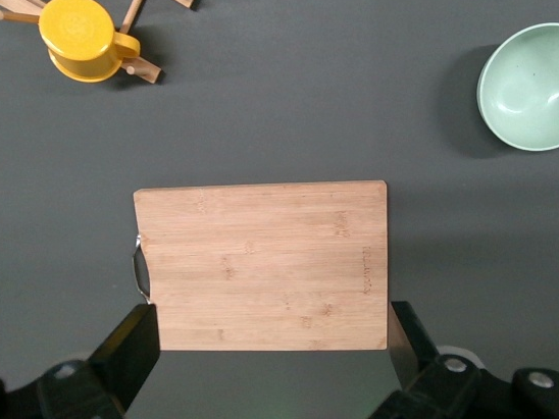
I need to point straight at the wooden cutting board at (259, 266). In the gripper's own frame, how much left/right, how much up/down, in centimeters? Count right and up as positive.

(-4.5, -8.9)

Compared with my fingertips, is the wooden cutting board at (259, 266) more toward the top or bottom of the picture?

top

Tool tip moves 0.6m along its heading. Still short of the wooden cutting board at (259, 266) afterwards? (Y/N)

N

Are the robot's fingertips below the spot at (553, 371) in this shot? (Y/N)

N

